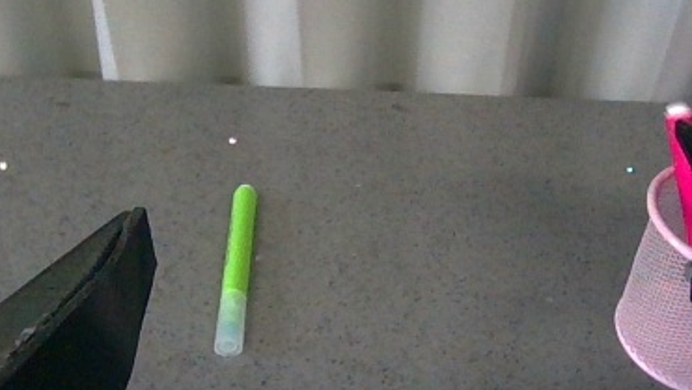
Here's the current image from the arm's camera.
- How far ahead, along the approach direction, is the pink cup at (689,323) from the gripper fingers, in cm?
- ~19.0 cm
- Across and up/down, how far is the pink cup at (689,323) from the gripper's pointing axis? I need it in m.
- Right: 0.151 m and down: 0.227 m
